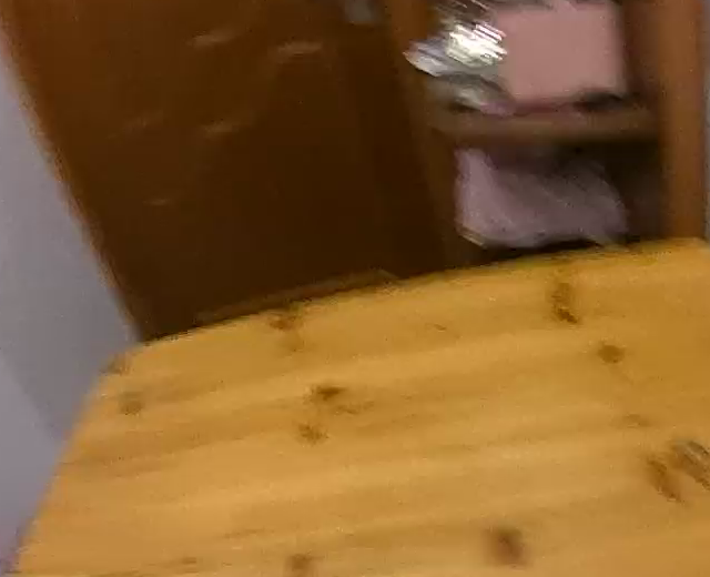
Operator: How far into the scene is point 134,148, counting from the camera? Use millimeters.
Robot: 1580
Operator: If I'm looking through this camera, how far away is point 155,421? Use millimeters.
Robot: 629
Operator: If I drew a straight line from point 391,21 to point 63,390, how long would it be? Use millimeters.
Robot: 1068
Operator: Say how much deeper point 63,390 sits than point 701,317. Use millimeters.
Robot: 957
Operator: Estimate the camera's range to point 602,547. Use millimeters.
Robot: 364
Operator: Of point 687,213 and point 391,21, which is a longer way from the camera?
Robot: point 391,21
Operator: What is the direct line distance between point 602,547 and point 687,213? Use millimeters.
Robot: 618
